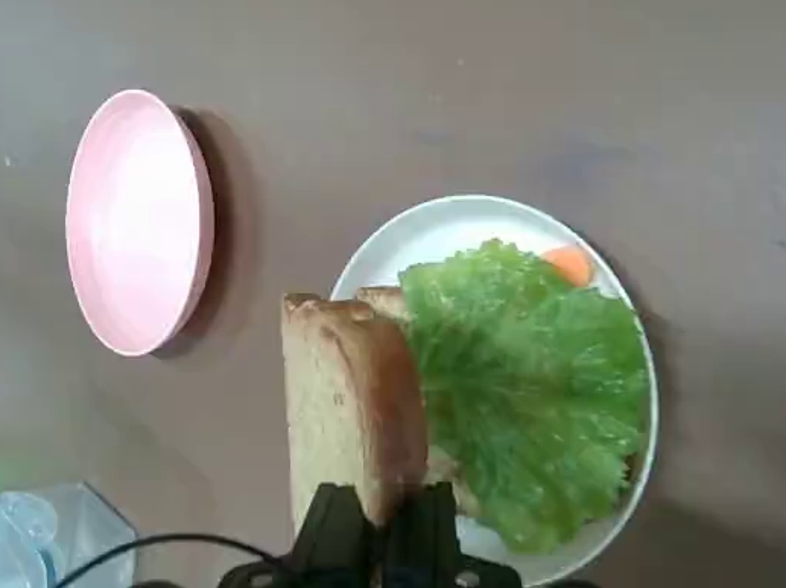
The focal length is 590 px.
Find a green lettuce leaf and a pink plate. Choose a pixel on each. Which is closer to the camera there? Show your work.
Green lettuce leaf: at (531, 360), depth: about 22.8 cm
Pink plate: at (139, 198), depth: about 46.7 cm
Comparison: 22.8 < 46.7
Answer: green lettuce leaf
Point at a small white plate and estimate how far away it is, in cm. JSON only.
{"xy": [446, 225], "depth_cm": 28.9}
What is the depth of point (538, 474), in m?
0.225
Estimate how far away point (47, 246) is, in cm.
58.8
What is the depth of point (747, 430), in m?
0.224
